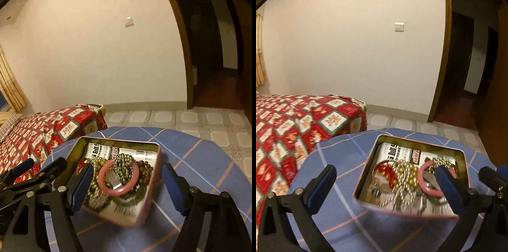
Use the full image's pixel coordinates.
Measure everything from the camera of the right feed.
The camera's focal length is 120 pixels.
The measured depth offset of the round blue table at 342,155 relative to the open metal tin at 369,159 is 5.1 cm.
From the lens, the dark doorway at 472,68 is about 194.8 cm away.
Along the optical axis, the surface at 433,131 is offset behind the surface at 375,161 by 101.1 cm.
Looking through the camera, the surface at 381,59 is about 108.4 cm away.
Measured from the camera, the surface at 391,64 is 110.1 cm away.
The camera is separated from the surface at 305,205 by 5.2 cm.
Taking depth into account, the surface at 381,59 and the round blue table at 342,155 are 111.9 cm apart.
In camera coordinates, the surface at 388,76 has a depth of 118.6 cm.
